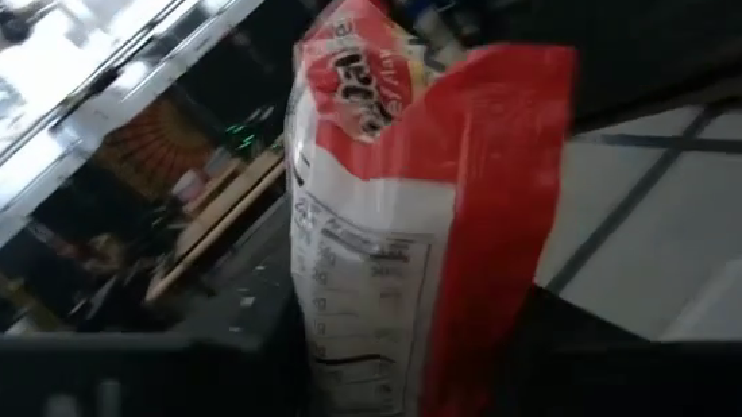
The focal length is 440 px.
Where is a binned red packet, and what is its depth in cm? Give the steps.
Pixel: (425, 146)
Edges: (293, 195), (549, 230)
Size in the image = sqrt((549 - 293)**2 + (230 - 195)**2) = 258 px
True size ~ 3.9 cm
Depth = focal length * true size / size in the image = 440 * 3.9 / 258 = 6.7 cm
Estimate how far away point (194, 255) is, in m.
2.452
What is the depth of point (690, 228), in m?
1.450
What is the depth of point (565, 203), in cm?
195.8
